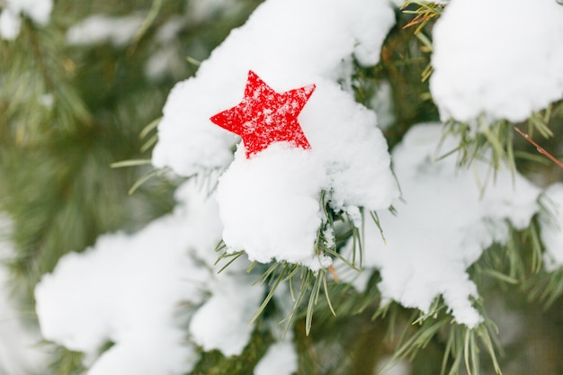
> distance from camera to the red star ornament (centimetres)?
around 42.7 centimeters
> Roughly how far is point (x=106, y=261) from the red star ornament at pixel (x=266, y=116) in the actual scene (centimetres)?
around 26.4 centimeters
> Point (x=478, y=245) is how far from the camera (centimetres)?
around 50.0 centimeters
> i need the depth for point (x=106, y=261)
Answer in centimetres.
around 62.6 centimeters
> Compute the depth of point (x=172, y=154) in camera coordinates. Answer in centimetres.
around 46.2 centimeters
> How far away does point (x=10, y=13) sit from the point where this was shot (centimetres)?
around 54.9 centimeters
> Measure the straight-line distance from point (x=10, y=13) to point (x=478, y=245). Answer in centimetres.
around 37.3 centimeters
